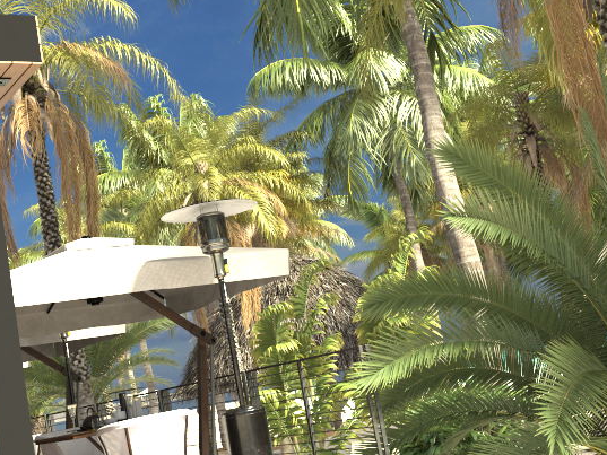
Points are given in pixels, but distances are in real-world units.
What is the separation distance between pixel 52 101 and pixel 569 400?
18.1 m

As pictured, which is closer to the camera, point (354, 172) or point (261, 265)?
point (261, 265)

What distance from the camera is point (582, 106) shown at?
32.1 feet

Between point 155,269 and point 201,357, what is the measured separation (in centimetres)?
157

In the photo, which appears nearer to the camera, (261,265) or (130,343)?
(261,265)

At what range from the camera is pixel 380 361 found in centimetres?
718

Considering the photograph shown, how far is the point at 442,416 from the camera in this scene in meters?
7.80

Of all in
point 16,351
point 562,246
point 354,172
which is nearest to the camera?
point 16,351

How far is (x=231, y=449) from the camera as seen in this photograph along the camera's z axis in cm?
688

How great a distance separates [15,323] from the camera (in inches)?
223

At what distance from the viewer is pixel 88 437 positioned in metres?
7.85

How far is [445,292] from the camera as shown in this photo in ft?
27.9

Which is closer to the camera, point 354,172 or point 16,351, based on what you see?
point 16,351

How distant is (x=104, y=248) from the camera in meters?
8.09

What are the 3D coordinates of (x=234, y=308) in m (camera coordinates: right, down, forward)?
(-1.83, 2.16, 26.74)

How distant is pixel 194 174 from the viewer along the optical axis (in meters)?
24.2

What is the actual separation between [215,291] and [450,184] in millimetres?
6988

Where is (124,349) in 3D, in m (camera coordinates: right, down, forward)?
(-3.91, 2.67, 22.11)

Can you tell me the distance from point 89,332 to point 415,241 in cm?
780

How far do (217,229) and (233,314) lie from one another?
20047 mm

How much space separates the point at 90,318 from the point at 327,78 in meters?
23.6

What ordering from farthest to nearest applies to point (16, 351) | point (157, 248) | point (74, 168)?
point (74, 168) → point (157, 248) → point (16, 351)

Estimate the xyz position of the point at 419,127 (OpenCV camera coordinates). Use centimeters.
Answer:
(361, -312, 3090)
